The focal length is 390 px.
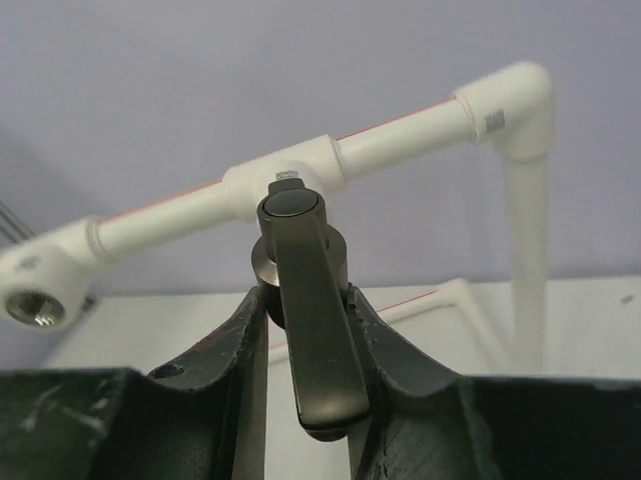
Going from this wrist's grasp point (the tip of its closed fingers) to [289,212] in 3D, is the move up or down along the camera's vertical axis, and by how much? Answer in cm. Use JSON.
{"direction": "up", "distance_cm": 3.2}

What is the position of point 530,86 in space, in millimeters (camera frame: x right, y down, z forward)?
(107, -80, 198)

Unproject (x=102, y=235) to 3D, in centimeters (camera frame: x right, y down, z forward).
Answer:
(-12.2, -0.4, 21.8)

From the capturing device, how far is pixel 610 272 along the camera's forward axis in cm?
55.2

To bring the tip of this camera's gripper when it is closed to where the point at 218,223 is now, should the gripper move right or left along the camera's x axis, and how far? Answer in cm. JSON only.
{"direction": "left", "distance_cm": 5.4}

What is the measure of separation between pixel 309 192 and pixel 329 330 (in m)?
0.078

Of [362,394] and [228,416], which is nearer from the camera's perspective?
[228,416]

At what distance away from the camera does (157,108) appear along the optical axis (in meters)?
0.555

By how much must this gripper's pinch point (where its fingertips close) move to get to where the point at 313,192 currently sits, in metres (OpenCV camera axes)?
(0.001, -0.042, 0.016)

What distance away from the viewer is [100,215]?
2.442 feet

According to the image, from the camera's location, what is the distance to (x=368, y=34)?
429mm

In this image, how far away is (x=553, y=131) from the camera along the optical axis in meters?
0.214

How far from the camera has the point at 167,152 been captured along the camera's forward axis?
23.84 inches

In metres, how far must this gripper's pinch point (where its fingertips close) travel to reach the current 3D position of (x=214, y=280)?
0.681

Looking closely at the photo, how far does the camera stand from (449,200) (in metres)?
0.545

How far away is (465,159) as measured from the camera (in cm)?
50.1

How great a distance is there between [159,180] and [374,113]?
374 millimetres

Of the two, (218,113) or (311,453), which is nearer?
(311,453)

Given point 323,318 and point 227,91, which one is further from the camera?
point 227,91

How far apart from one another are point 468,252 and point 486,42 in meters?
0.294

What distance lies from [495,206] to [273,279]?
1.569 feet

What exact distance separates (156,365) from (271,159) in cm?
61.7

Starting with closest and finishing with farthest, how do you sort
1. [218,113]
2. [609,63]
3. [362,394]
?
[362,394], [609,63], [218,113]

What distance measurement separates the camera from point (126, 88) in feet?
1.784

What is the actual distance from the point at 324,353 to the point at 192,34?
1.626ft

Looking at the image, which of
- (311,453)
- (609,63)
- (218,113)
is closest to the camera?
(609,63)

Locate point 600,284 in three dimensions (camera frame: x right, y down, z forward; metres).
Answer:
(0.389, 0.057, 0.538)
